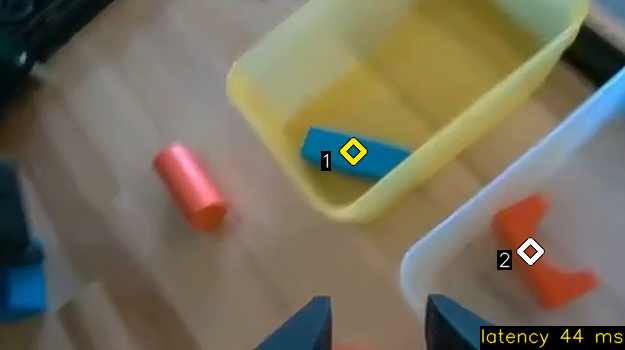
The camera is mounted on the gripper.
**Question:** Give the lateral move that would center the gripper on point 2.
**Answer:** 10.2 centimeters to the right.

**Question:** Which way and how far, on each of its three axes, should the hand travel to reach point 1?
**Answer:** 0.2 centimeters to the left, 0.7 centimeters up and 20.6 centimeters forward.

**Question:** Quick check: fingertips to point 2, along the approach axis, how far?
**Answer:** 14.3 centimeters.

